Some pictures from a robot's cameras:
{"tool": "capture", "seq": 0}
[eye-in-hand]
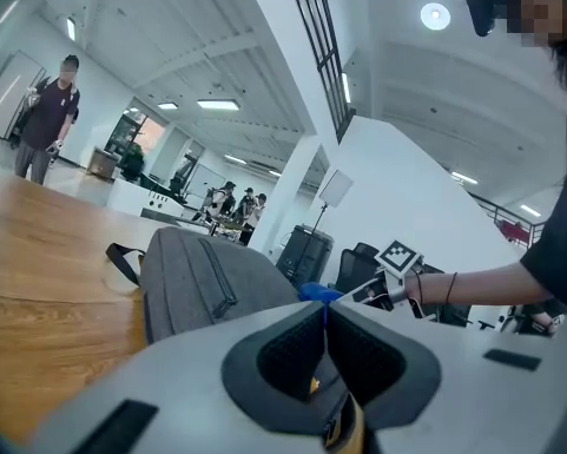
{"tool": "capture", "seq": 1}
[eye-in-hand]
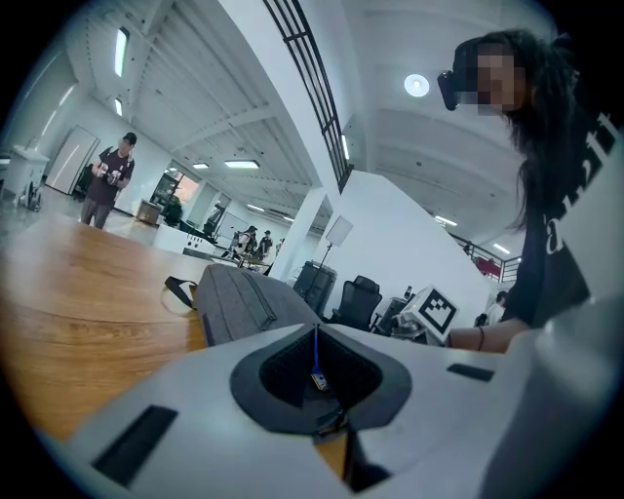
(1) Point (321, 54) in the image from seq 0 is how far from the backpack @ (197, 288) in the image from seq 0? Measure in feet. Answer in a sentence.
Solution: From the backpack @ (197, 288) in the image from seq 0 to point (321, 54) in the image from seq 0 it is 10 feet.
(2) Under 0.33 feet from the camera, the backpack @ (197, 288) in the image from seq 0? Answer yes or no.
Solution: No
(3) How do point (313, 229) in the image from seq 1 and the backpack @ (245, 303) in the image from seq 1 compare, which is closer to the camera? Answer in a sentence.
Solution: Looking at point (313, 229) in the image from seq 1 and the backpack @ (245, 303) in the image from seq 1, the camera sits closer to the backpack @ (245, 303) in the image from seq 1.
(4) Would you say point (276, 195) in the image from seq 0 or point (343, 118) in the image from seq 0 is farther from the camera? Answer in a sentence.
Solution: Between point (276, 195) in the image from seq 0 and point (343, 118) in the image from seq 0, the object deeper in the scene is point (343, 118) in the image from seq 0.
